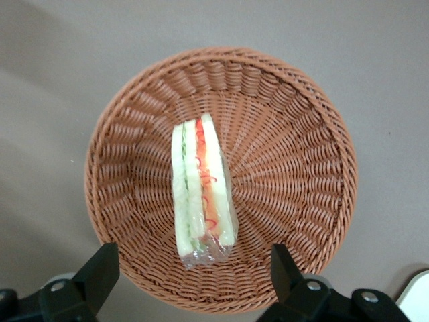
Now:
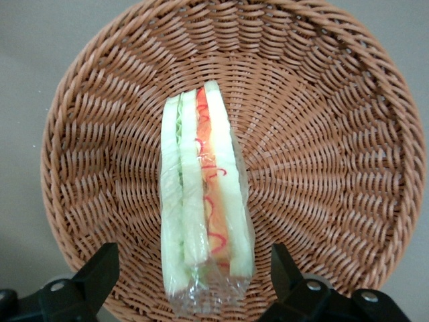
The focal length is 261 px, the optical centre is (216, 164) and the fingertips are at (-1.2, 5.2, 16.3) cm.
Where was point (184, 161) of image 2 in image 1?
[188, 172]
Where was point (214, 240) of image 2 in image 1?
[209, 223]
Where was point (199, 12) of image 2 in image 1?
[197, 68]
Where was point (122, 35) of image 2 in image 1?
[144, 85]
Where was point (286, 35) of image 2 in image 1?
[259, 81]
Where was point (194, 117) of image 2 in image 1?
[194, 141]
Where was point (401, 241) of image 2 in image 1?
[343, 226]
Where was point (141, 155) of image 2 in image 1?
[154, 167]
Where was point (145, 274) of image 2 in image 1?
[158, 256]
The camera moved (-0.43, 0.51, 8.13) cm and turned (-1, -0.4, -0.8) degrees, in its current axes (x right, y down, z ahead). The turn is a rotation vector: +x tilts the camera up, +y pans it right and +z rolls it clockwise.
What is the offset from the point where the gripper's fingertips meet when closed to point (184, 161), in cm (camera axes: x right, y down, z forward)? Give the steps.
Same point in image 1: (188, 172)
Lens distortion: small
Without the rotation = (188, 172) rotated by (1, 0.4, 0.8) degrees = (190, 167)
Parallax in x = 190 - 184 = 6 px, too small to triangulate
Estimated depth ≈ 16.7 cm
Right of the camera = (x - centre x) * depth / focal length = (184 - 216) * 16.7 / 261 = -2.0 cm
Down from the camera = (y - centre y) * depth / focal length = (161 - 164) * 16.7 / 261 = -0.2 cm
Offset = (right, down, depth) - fingertips = (-2.0, -0.2, 16.7) - (-1.2, 5.2, 16.3) = (-0.8, -5.4, 0.4) cm
Between the fingers? no
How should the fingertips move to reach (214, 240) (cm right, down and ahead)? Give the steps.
Same point in image 1: (209, 223)
Lens distortion: small
Without the rotation = (209, 223) rotated by (1, 0.4, 0.8) degrees = (210, 218)
Parallax in y = 218 - 240 = -22 px
Pixels from centre = 218 - 164 = 54 px
Depth = (focal length * move down - pixels from centre * move ahead) / parallax = (261 * 0.51 - 54 * 8.13) / (-22) = (133.11 - 439.02) / (-22) = -305.91 / (-22) = 13.9 cm
Right of the camera = (x - centre x) * depth / focal length = (214 - 216) * 13.9 / 261 = -0.1 cm
Down from the camera = (y - centre y) * depth / focal length = (240 - 164) * 13.9 / 261 = 4.0 cm
Offset = (right, down, depth) - fingertips = (-0.1, 4.0, 13.9) - (-1.2, 5.2, 16.3) = (1.1, -1.2, -2.4) cm
Between the fingers? maybe
